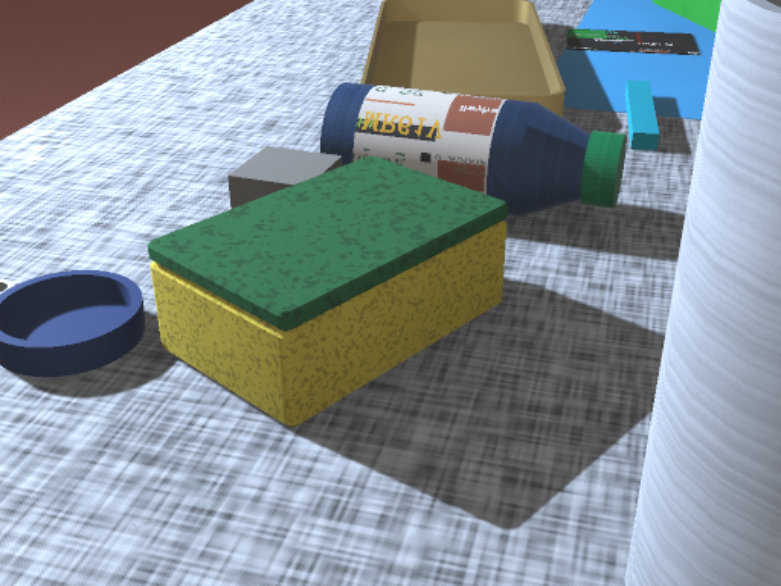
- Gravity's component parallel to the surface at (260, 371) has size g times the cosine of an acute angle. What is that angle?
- Approx. 0°
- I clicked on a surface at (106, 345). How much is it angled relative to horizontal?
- Approx. 88°
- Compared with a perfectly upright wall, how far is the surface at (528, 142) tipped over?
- Approx. 36°
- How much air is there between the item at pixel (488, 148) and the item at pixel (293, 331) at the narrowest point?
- Approx. 3.0cm
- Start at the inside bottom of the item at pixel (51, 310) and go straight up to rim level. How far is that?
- Approx. 0.9cm
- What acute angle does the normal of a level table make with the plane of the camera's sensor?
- Approx. 30°
